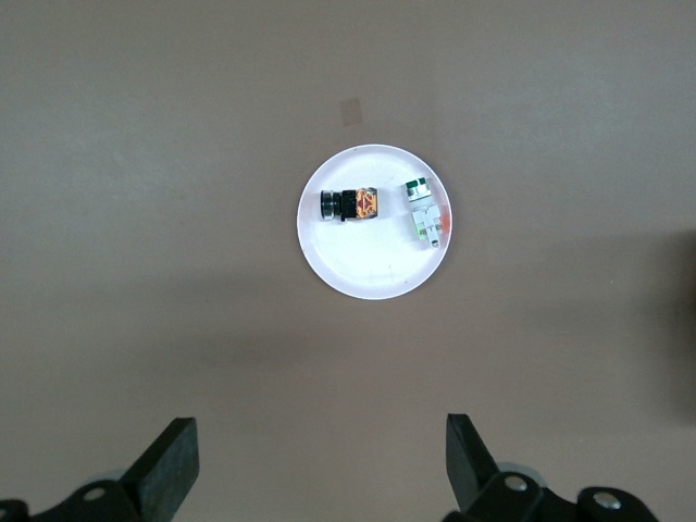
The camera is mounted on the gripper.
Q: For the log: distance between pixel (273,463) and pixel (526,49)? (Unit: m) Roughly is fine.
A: 0.61 meters
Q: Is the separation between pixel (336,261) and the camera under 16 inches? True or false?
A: false
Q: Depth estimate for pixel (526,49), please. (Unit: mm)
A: 474 millimeters
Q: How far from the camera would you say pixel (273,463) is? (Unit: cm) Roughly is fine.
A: 57 centimeters
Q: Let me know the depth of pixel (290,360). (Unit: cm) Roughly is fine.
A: 55 centimeters
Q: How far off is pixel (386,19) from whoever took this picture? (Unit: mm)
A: 478 millimeters
